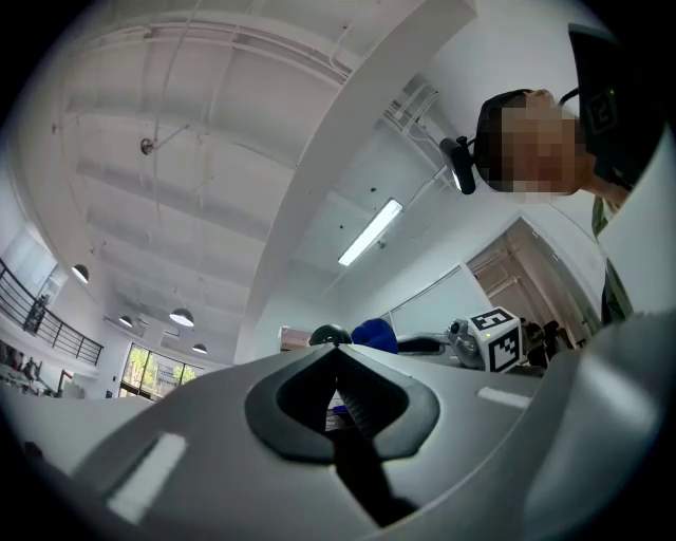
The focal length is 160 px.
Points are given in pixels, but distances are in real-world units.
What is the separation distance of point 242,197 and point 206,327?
422.8cm

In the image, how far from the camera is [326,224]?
2789 millimetres

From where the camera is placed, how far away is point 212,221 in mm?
2256

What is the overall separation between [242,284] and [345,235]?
250.4cm

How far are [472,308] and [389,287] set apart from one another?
4.633 ft

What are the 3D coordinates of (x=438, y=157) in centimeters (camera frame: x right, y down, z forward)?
(141.2, -156.0, 176.4)

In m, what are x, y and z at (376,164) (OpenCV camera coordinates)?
(0.547, -1.505, 2.031)

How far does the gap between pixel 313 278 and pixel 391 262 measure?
67.75 inches

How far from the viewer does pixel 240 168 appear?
1.818 m

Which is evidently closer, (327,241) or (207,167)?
(207,167)

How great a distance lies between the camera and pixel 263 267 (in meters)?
1.212

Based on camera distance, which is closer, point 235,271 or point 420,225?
point 420,225

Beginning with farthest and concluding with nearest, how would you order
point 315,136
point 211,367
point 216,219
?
1. point 211,367
2. point 216,219
3. point 315,136

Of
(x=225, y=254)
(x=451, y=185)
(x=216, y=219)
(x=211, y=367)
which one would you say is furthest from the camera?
(x=211, y=367)

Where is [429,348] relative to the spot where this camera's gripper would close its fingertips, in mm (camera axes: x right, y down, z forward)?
(134, 71, 104)

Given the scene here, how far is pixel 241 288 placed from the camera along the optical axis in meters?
3.272

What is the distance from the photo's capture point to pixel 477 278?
5.569ft

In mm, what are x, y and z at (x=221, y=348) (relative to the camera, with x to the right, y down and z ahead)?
(-4018, 2738, 4418)

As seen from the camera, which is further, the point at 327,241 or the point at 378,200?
the point at 327,241

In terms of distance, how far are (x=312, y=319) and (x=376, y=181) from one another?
2.733m

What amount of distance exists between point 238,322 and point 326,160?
185.38 inches

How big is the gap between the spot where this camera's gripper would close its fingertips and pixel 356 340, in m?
0.113

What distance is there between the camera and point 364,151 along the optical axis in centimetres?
189.6

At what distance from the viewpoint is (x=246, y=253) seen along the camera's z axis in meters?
2.798

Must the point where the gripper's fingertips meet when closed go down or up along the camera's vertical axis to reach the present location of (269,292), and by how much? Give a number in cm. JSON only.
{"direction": "down", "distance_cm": 17.8}

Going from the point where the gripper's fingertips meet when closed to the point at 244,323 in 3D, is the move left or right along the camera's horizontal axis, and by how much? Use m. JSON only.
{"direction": "left", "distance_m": 1.339}

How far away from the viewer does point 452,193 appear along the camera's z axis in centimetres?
213.3
